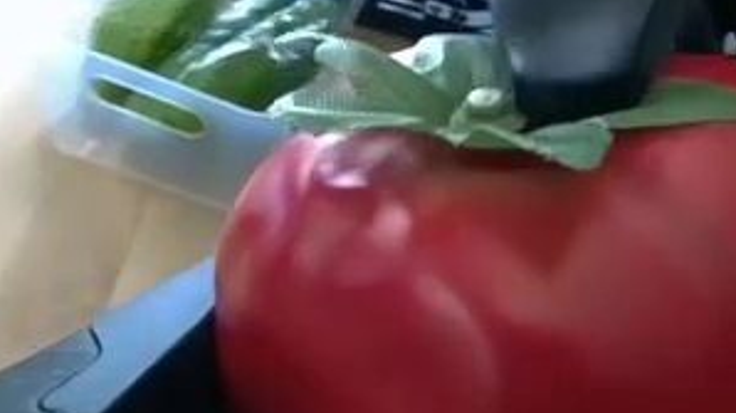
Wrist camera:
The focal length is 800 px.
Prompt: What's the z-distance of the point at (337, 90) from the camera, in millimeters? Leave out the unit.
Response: 82

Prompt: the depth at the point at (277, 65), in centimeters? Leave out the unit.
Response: 42

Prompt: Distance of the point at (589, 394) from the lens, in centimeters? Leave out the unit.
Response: 6

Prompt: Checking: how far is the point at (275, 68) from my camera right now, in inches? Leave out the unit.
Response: 16

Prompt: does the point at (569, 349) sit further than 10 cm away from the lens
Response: No

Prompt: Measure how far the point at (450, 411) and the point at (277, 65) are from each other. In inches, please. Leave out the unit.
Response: 14

